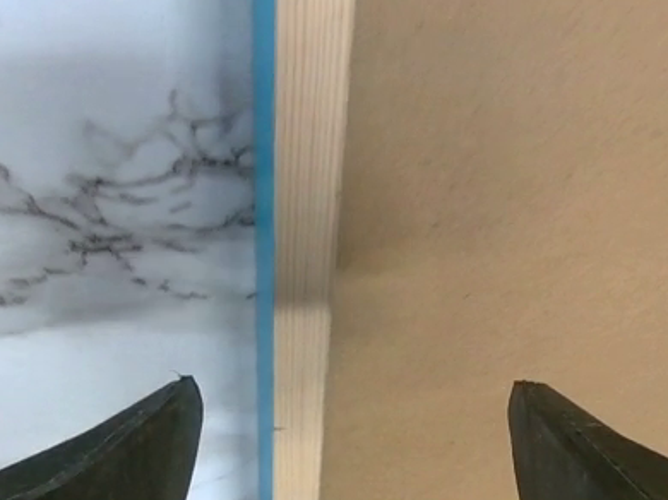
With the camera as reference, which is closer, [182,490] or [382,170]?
[182,490]

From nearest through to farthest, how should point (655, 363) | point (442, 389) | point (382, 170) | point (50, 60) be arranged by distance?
point (50, 60)
point (382, 170)
point (442, 389)
point (655, 363)

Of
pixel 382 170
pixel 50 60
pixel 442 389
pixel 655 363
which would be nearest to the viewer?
pixel 50 60

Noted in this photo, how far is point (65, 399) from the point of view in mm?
176

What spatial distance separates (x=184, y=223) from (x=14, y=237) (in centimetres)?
3.5

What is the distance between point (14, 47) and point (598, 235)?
0.508ft

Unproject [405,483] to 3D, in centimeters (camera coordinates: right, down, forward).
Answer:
(2.5, 8.4, 23.4)

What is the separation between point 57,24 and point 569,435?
0.116m

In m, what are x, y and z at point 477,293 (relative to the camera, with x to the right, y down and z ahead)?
(0.042, 0.013, 0.193)

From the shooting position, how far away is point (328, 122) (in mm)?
142

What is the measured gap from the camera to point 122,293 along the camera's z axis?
16.4cm

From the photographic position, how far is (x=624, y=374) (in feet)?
0.778

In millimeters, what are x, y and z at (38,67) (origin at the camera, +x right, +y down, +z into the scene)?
(-55, -34, 132)

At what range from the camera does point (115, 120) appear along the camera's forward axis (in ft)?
0.465

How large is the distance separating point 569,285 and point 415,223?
62mm

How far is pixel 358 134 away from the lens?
15.5 cm

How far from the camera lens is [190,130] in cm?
14.7

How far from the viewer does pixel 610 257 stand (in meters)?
0.202

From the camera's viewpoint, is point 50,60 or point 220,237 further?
point 220,237

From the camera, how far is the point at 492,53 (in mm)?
154

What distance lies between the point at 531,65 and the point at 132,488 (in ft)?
0.409

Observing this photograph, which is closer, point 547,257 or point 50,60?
point 50,60

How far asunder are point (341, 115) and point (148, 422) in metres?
0.072
